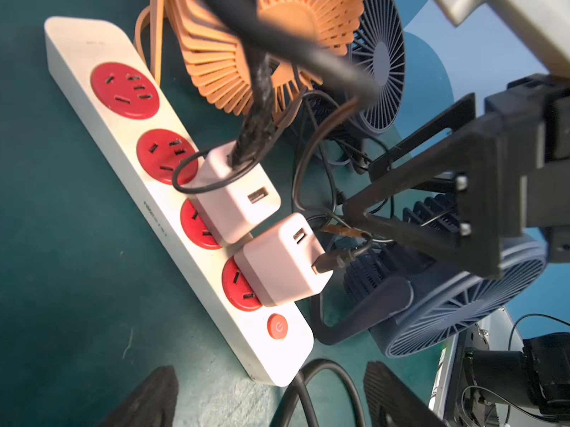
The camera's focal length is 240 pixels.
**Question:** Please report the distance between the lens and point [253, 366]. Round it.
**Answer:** Close to 6 inches.

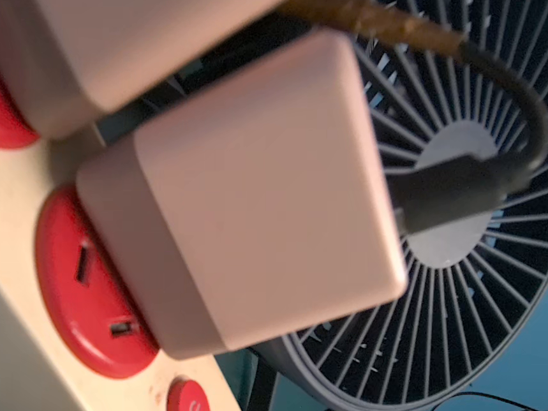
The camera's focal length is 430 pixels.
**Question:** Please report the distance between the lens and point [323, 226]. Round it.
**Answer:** Close to 3 inches.

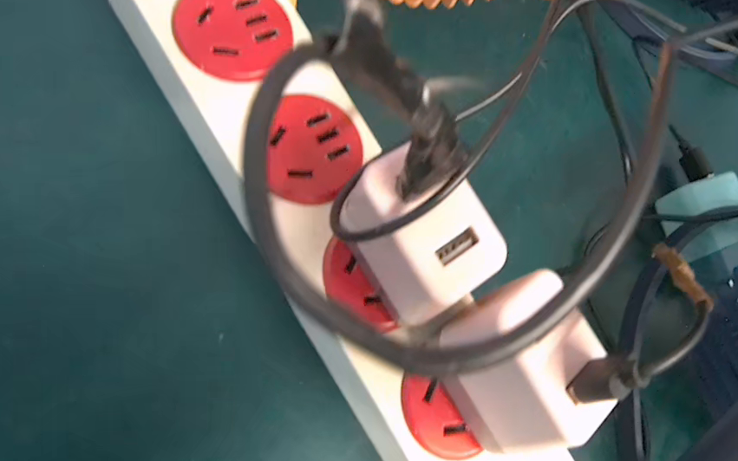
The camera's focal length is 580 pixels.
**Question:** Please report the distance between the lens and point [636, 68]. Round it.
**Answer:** Close to 11 inches.

